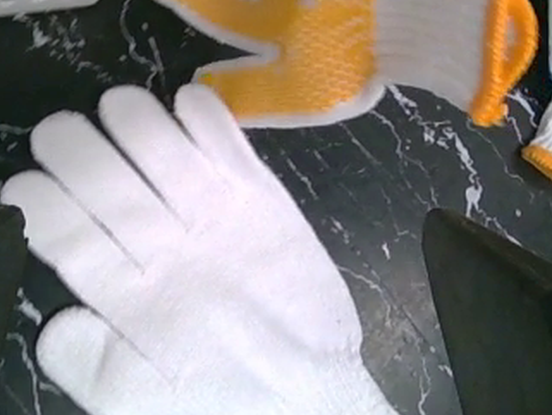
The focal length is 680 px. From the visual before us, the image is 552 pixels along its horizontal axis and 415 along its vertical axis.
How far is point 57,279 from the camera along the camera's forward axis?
0.989 feet

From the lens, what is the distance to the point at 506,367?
11.1 centimetres

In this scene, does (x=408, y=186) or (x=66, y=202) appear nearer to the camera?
(x=66, y=202)

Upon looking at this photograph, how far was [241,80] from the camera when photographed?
1.008ft

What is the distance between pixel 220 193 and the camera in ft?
1.06

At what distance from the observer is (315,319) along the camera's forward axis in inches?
13.08

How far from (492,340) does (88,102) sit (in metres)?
0.24

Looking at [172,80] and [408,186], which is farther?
[408,186]

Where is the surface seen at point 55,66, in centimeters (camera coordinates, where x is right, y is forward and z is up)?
(-10.5, 31.0, 6.7)

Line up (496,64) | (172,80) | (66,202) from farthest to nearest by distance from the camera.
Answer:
1. (172,80)
2. (66,202)
3. (496,64)

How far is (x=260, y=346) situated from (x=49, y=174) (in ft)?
0.41

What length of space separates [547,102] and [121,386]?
0.952 ft

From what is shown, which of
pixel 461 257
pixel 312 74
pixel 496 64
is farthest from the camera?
pixel 312 74

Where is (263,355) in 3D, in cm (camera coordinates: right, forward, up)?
(-0.6, 31.9, -6.7)

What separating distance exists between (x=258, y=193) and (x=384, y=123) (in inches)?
3.39

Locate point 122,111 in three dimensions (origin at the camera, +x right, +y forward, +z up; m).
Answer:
(-0.072, 0.312, 0.045)

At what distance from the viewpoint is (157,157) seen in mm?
315

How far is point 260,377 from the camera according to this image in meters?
0.32

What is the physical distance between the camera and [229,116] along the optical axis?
0.33 meters

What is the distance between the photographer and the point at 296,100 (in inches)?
10.91

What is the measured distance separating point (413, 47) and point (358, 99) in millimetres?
35

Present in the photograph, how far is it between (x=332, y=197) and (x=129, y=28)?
13.4 cm
